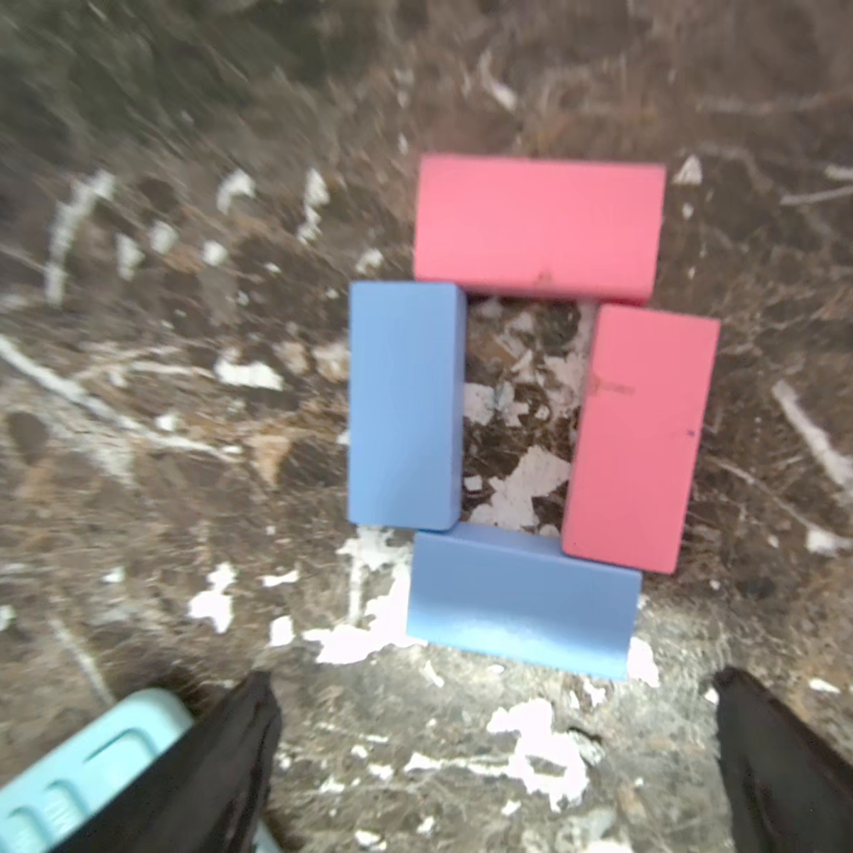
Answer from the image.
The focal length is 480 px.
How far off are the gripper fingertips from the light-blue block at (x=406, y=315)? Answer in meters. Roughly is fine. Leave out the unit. 0.09
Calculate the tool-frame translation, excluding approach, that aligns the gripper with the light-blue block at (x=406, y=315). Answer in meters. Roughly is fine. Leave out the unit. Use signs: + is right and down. -0.02, -0.06
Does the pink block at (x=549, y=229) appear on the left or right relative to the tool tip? right
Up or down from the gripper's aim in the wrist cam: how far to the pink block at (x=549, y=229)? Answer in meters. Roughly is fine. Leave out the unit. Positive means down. -0.08
